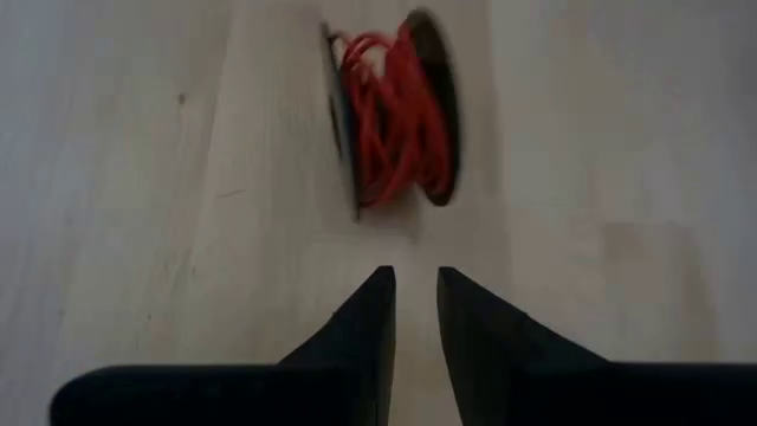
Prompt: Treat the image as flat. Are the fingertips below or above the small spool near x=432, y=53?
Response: Below

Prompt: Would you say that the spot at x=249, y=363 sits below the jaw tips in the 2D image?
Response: Yes

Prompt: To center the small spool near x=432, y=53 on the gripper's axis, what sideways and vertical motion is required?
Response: Right: 0.7 cm, up: 6.3 cm

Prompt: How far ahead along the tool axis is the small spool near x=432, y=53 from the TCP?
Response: About 4.6 cm

